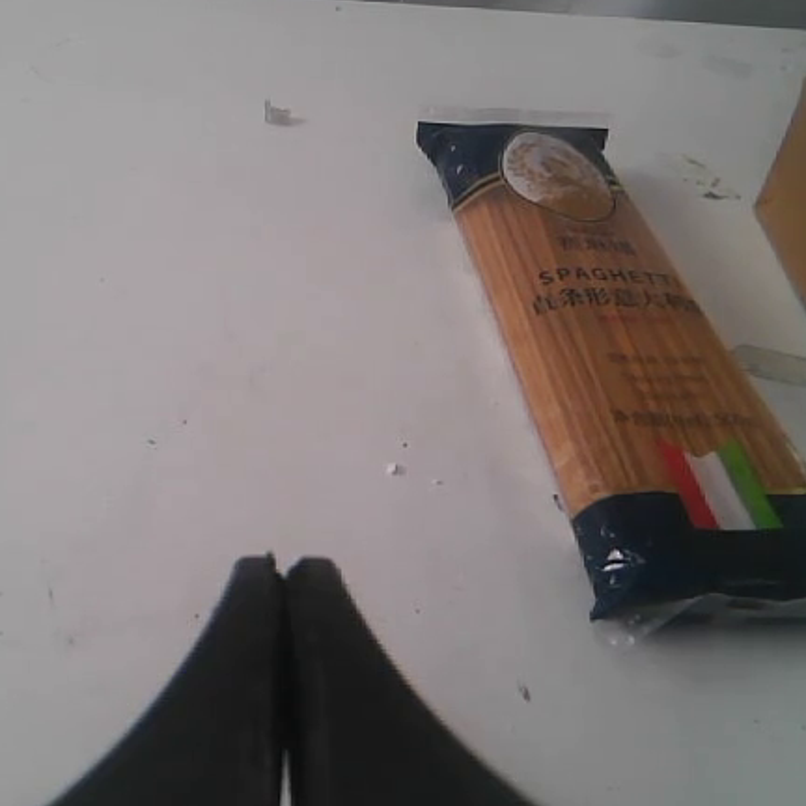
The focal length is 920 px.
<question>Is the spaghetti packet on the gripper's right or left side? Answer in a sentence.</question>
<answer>I'm going with right.</answer>
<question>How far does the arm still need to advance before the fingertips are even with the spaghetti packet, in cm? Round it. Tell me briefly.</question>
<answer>24 cm ahead.</answer>
